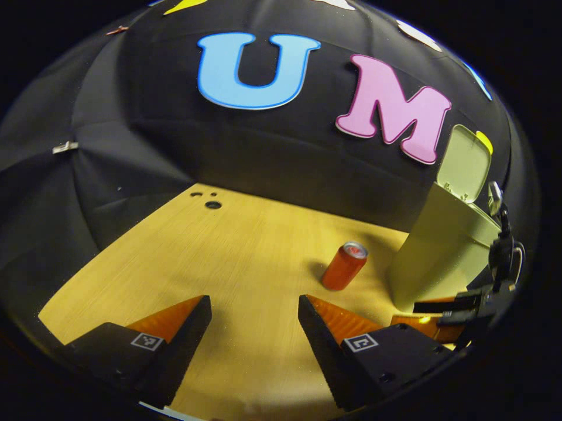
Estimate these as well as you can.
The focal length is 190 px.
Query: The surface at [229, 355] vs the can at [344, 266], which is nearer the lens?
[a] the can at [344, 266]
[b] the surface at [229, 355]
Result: b
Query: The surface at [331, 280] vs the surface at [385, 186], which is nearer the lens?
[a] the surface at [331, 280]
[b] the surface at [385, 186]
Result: a
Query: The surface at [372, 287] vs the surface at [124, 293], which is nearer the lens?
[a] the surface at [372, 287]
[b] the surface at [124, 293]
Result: b
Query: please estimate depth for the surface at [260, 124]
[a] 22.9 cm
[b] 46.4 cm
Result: b
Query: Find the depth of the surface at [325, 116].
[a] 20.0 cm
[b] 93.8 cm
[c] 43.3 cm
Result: c
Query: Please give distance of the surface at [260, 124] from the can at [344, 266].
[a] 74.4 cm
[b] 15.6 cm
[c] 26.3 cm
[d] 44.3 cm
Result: d
